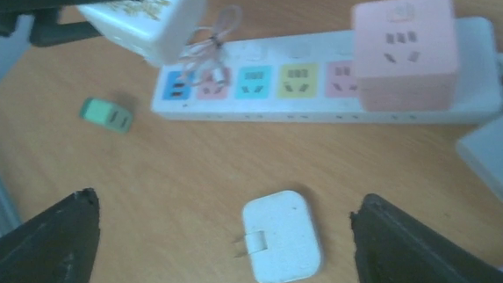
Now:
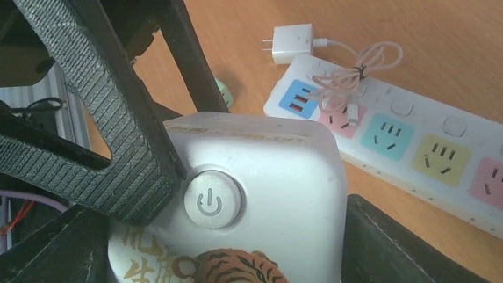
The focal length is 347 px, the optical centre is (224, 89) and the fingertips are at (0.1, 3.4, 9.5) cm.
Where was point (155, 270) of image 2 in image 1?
out of view
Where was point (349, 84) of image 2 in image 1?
[208, 54]
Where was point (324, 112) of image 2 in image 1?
[197, 86]
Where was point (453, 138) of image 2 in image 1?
[301, 59]
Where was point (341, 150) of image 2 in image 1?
[222, 111]
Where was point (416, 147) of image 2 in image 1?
[276, 80]
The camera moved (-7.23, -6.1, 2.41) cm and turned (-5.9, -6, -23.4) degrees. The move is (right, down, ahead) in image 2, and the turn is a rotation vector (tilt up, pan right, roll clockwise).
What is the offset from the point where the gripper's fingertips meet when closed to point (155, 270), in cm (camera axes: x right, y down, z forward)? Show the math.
Match in image 1: out of view, so can't triangulate
Depth ≈ 8.0 cm
Right of the camera = (x − centre x) × depth / focal length = (155 − 224) × 8.0 / 347 = -1.6 cm
Down from the camera = (y − centre y) × depth / focal length = (270 − 89) × 8.0 / 347 = 4.2 cm
From the fingertips = (right, down, depth) − fingertips = (-1.6, 4.2, 8.0) − (0.1, 3.4, 9.5) = (-1.7, 0.8, -1.5) cm
Between the fingers? yes
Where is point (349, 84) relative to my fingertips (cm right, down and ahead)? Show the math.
Match in image 1: (208, 54)
Lens distortion: small
With the camera's turn undone = (208, 54) rotated by (5.9, 6, 23.4) degrees = (266, 22)
Parallax in x = 266 − 349 = -83 px
Pixels from centre = 266 − 224 = 42 px
Depth = (focal length × move right − pixels from centre × move ahead) / parallax = (347 × (-7.23) − 42 × 2.41) / (-83) = (-2508.81 − 101.22) / (-83) = -2610.03 / (-83) = 31.4 cm
Right of the camera = (x − centre x) × depth / focal length = (349 − 224) × 31.4 / 347 = 11.3 cm
Down from the camera = (y − centre y) × depth / focal length = (84 − 89) × 31.4 / 347 = -0.5 cm
From the fingertips = (right, down, depth) − fingertips = (11.3, -0.5, 31.4) − (0.1, 3.4, 9.5) = (11.2, -3.9, 21.9) cm
Between the fingers? no
